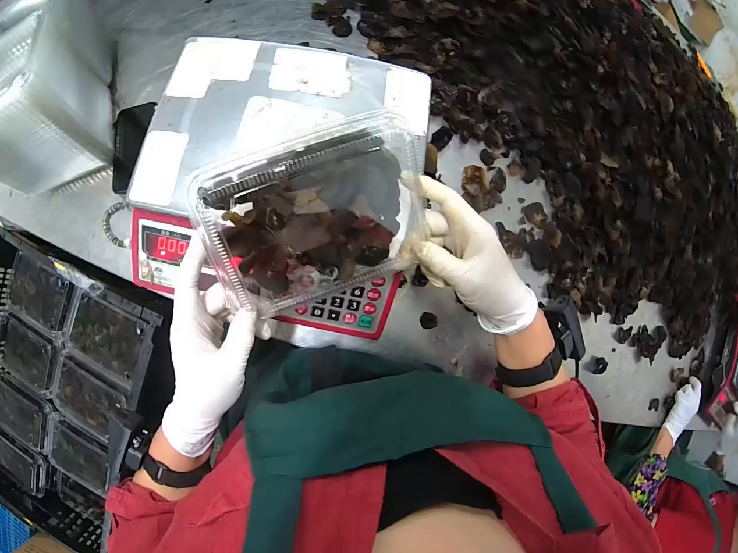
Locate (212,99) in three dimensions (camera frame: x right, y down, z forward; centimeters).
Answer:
(-15.7, -18.5, 31.4)

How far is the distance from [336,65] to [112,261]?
1.249 feet

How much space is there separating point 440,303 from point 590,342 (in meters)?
0.305

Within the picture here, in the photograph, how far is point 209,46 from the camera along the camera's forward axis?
0.315 metres

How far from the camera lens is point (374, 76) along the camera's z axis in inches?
13.55

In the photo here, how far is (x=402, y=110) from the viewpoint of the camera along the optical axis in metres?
0.350

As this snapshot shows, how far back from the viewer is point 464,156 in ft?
1.570

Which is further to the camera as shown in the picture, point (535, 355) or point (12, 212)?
point (12, 212)

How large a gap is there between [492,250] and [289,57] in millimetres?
287

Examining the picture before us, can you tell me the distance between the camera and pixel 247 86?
322 mm

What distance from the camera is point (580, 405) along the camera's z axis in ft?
1.035

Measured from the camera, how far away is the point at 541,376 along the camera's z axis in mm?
321

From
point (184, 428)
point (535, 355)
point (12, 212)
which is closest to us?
point (184, 428)

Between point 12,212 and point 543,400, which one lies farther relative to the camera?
point 12,212

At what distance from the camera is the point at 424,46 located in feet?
1.529

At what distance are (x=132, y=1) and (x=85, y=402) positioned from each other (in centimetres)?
73.0

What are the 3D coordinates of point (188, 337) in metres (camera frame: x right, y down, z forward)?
(-0.133, 0.049, 0.242)

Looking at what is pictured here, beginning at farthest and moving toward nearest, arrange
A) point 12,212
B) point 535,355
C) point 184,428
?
1. point 12,212
2. point 535,355
3. point 184,428

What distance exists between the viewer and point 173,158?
30.5 centimetres

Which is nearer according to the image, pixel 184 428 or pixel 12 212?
pixel 184 428

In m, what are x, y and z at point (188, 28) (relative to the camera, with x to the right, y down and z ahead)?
(-0.271, -0.400, 0.417)

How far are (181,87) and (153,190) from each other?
0.402 ft

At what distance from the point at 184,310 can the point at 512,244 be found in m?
0.411
